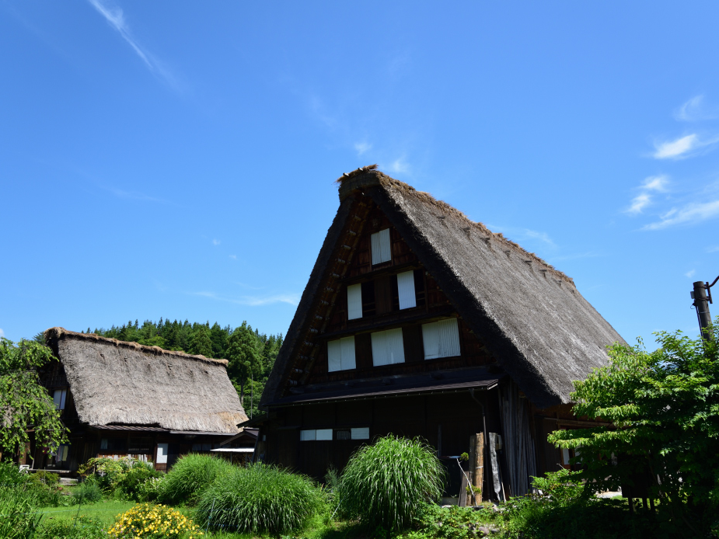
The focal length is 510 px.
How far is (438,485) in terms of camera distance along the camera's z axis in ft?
39.4

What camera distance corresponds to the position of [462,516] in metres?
10.3

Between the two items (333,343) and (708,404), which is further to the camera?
(333,343)

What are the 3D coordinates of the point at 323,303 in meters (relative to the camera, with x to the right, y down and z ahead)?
(-1.36, 1.29, 19.65)

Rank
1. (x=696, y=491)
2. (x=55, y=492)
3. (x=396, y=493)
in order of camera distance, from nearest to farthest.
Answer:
(x=696, y=491)
(x=396, y=493)
(x=55, y=492)

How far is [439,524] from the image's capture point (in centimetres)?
1010

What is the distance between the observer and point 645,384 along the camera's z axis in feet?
27.9

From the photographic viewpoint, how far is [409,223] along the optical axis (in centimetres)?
1731

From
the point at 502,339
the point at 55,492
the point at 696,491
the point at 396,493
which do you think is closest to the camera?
the point at 696,491

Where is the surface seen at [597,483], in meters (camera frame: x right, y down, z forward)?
(4.18, 3.76, 8.91)

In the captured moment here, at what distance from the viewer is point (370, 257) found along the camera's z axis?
757 inches

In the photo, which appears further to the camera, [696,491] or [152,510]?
[152,510]

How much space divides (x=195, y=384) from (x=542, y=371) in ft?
91.4

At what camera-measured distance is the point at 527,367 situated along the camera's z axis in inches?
521

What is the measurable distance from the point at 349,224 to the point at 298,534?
36.9 ft

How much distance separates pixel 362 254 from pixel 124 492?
12356 mm

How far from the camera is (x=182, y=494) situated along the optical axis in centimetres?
1569

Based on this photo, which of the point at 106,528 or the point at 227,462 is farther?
the point at 227,462

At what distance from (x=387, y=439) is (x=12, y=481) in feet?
42.8

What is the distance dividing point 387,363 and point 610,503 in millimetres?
8905

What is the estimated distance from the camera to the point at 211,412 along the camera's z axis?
33.6m

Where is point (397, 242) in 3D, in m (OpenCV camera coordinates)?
(1.38, -0.96, 18.50)

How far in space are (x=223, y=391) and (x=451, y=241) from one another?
2495 cm
